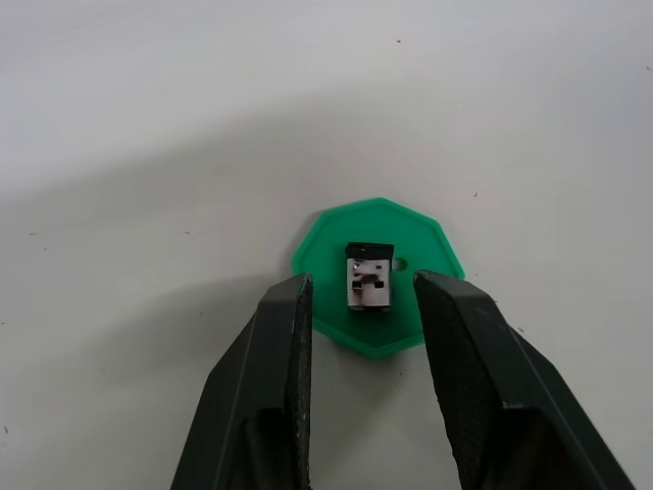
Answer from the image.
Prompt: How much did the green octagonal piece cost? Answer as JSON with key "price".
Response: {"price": "can't tell from the photo"}

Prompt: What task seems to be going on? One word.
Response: Grasping

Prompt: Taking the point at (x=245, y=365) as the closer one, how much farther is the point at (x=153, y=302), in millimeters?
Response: 56

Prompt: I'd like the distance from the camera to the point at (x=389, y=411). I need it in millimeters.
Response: 99

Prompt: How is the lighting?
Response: Fairly even, with soft shadows

